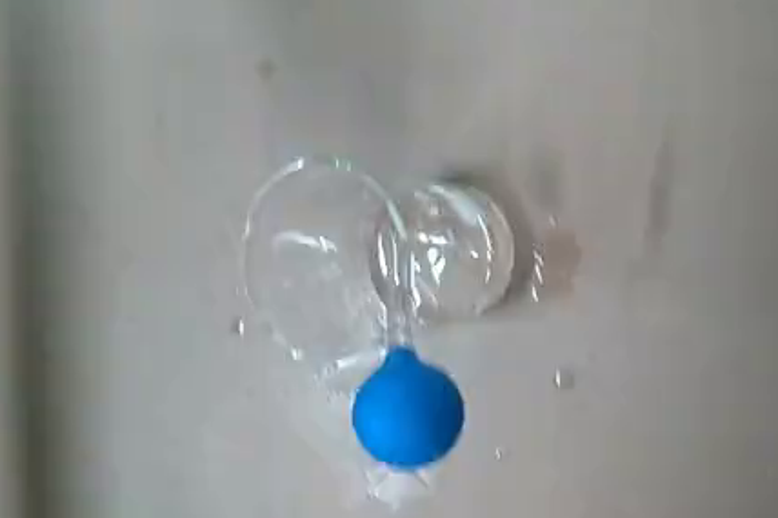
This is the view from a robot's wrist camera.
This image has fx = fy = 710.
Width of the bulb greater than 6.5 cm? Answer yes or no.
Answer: no
